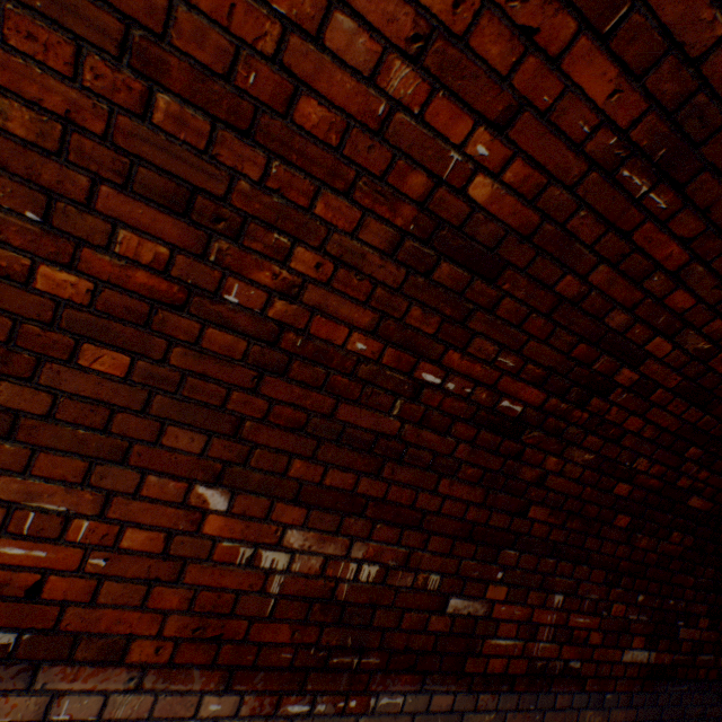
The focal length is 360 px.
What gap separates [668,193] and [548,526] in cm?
168

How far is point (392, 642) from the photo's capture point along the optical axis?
1669mm

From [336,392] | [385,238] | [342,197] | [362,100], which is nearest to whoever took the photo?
[362,100]

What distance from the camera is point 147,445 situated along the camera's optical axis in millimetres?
1234

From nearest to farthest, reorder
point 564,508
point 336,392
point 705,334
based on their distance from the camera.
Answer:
point 336,392 < point 705,334 < point 564,508

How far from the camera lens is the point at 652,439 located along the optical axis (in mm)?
2010

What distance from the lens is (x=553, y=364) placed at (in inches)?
63.6

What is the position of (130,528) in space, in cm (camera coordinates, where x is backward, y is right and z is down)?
(-124, -79, 58)

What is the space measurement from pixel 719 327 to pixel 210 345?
2.14 meters

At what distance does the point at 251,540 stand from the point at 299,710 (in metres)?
0.77

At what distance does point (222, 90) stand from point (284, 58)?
18 centimetres

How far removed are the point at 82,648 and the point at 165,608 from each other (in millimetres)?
250

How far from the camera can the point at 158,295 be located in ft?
3.72

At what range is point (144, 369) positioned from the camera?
119cm

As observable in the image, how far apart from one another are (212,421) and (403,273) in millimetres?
861

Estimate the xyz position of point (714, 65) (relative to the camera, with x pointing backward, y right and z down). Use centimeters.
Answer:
(-95, 93, -77)

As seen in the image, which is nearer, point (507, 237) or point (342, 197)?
point (342, 197)

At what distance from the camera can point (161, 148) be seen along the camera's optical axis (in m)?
0.98

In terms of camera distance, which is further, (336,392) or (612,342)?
(612,342)

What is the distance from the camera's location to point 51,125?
36.0 inches

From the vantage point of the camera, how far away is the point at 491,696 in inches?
75.5

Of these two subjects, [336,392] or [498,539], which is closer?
[336,392]

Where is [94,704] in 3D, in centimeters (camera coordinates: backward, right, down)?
(-121, -90, 115)
